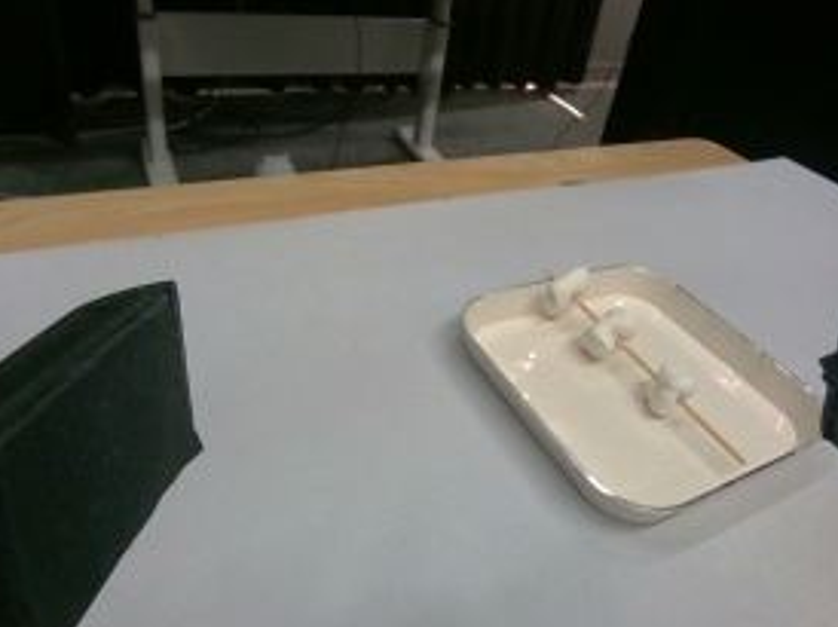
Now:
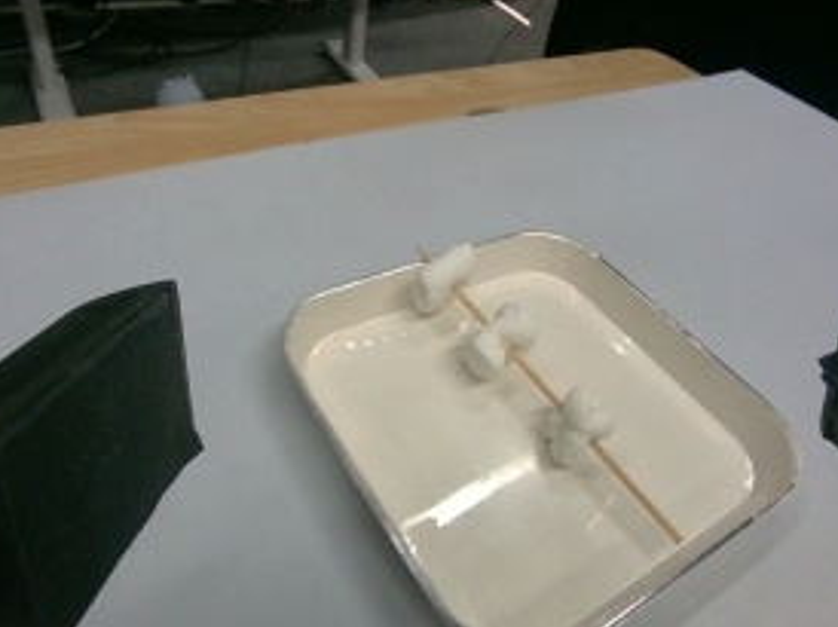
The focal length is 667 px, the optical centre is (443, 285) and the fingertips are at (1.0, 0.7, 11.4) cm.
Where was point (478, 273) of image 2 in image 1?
[589, 291]
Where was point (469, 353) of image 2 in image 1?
[588, 340]
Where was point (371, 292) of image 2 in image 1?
[514, 298]
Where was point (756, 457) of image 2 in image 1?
[796, 424]
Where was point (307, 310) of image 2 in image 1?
[475, 305]
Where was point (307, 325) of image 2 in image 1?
[476, 316]
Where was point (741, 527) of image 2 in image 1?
[786, 455]
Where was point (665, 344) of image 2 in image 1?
[726, 345]
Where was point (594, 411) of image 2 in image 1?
[681, 377]
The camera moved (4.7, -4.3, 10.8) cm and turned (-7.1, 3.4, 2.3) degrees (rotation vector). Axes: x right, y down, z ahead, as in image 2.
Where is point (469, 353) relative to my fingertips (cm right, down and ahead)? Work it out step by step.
Match in image 1: (588, 340)
Lens distortion: small
With the camera's turn undone = (588, 340) rotated by (7.1, -3.4, -2.3) degrees = (547, 252)
Disparity in y = 252 − 353 = -101 px
Pixels from centre = 252 − 285 = -33 px
Depth = (focal length × move down − pixels from centre × move ahead) ÷ disparity = (667 × (-4.3) − (-33) × 10.8) ÷ (-101) = (-2868.1 − (-356.4)) ÷ (-101) = -2511.7 ÷ (-101) = 24.9 cm
Right of the camera = (x − centre x) × depth ÷ focal length = (469 − 443) × 24.9 ÷ 667 = 1.0 cm
Down from the camera = (y − centre y) × depth ÷ focal length = (353 − 285) × 24.9 ÷ 667 = 2.5 cm
Offset = (right, down, depth) − fingertips = (1.0, 2.5, 24.9) − (1.0, 0.7, 11.4) = (0.0, 1.8, 13.5) cm
Would closing now pinch that exact spot? no
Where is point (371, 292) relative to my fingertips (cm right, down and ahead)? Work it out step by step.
Match in image 1: (514, 298)
Lens distortion: small
With the camera's turn undone = (514, 298) rotated by (7.1, -3.4, -2.3) degrees = (473, 213)
Disparity in x = 473 − 371 = 102 px
Pixels from centre = 473 − 443 = 30 px
Depth = (focal length × move right − pixels from centre × move ahead) ÷ disparity = (667 × 4.7 − 30 × 10.8) ÷ 102 = (3134.9 − 324) ÷ 102 = 2810.9 ÷ 102 = 27.6 cm
Right of the camera = (x − centre x) × depth ÷ focal length = (371 − 443) × 27.6 ÷ 667 = -3.0 cm
Down from the camera = (y − centre y) × depth ÷ focal length = (292 − 285) × 27.6 ÷ 667 = 0.3 cm
Offset = (right, down, depth) − fingertips = (-3.0, 0.3, 27.6) − (1.0, 0.7, 11.4) = (-4.0, -0.4, 16.2) cm
Would closing now pinch that exact spot? no
